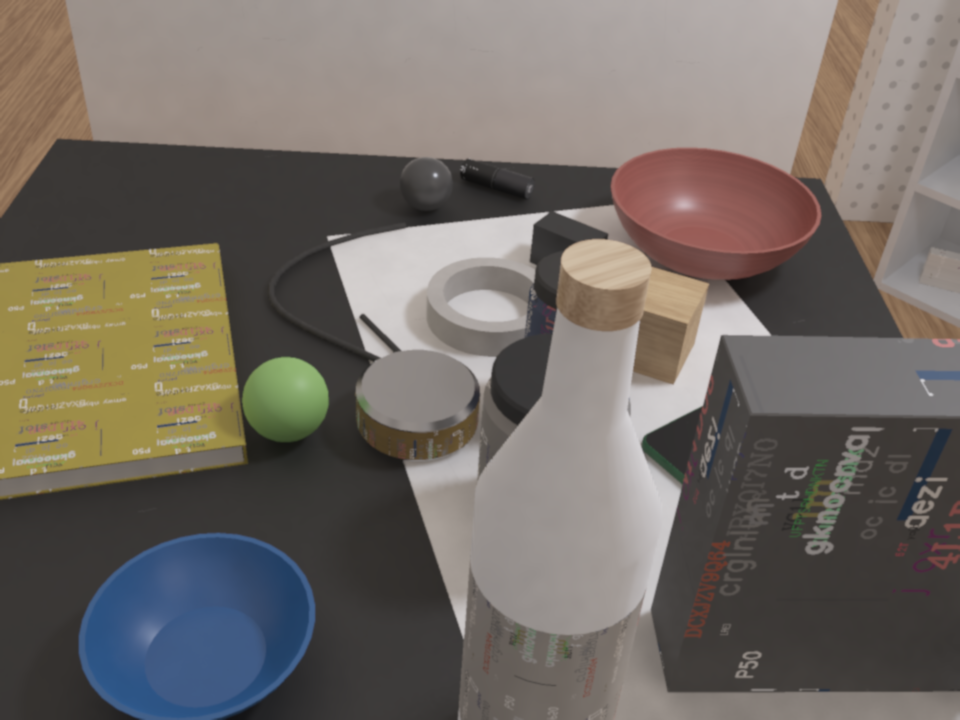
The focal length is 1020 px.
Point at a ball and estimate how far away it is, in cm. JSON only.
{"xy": [285, 399], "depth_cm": 65.9}
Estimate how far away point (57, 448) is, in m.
0.66
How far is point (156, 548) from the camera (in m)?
0.57
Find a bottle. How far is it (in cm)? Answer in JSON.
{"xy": [566, 515], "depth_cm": 37.7}
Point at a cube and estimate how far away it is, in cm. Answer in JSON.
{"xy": [668, 325], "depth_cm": 73.8}
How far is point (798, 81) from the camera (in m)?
1.10
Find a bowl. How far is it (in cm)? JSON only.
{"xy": [713, 211], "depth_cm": 94.8}
